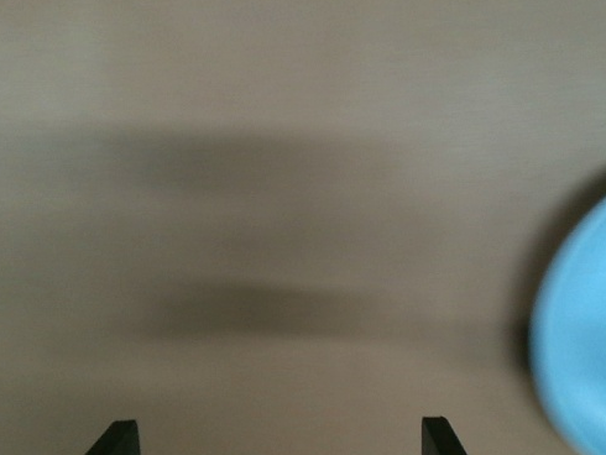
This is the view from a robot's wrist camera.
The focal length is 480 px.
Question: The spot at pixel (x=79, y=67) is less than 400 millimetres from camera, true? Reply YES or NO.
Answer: YES.

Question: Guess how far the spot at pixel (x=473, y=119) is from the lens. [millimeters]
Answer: About 256 millimetres.

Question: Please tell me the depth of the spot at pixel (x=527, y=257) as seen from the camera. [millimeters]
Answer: About 263 millimetres.

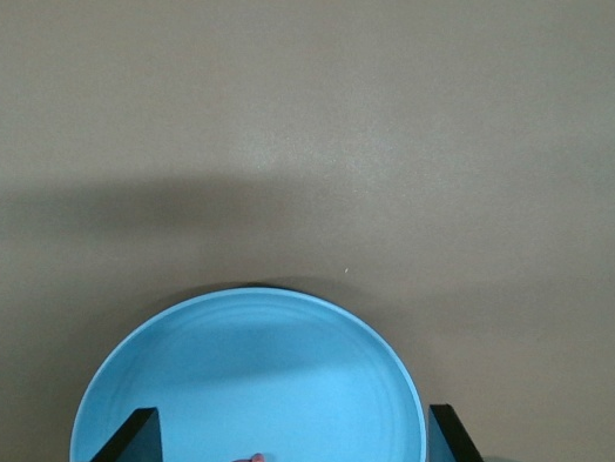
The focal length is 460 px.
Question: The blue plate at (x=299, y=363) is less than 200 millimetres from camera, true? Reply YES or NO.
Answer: NO.

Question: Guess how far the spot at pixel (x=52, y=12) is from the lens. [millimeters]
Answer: About 246 millimetres.

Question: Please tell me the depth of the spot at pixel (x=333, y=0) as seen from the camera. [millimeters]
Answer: About 256 millimetres.

